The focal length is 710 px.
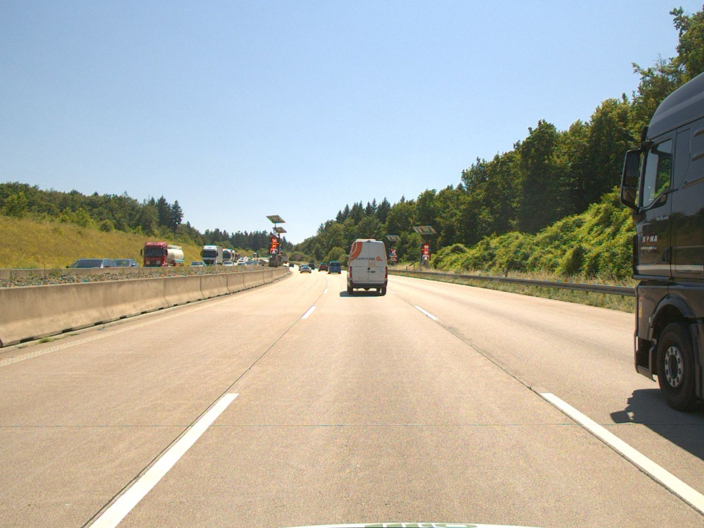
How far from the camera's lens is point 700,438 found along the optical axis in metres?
6.21

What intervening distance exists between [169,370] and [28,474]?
17.0ft

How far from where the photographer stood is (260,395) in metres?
8.51

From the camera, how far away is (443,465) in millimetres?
5459

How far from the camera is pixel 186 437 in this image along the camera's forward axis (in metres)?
6.33

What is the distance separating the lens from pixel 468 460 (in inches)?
222

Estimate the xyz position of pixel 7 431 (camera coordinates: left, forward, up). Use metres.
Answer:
(3.19, 6.75, -1.48)

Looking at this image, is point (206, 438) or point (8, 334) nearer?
point (206, 438)

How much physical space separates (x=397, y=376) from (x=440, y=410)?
233 centimetres

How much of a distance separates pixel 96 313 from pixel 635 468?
15.4 metres

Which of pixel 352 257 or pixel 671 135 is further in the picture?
pixel 352 257

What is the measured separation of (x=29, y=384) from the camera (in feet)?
30.6

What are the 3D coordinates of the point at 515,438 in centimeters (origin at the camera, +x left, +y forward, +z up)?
(-145, 627, -147)

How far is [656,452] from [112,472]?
4.30 meters

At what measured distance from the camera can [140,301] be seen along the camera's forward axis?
22207mm

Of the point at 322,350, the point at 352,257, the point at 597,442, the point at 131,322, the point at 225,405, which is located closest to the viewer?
the point at 597,442

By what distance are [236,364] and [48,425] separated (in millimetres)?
4256

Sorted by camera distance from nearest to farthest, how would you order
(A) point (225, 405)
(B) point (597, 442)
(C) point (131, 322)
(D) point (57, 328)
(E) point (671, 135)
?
(B) point (597, 442)
(E) point (671, 135)
(A) point (225, 405)
(D) point (57, 328)
(C) point (131, 322)

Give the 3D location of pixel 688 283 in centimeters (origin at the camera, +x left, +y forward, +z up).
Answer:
(-360, 746, -20)

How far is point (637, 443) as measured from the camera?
597 cm

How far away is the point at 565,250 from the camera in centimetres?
4729

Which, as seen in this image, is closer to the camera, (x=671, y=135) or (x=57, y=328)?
(x=671, y=135)

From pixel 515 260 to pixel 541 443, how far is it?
163 ft
